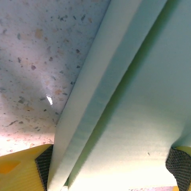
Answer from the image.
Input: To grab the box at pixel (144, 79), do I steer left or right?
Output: I'd say right.
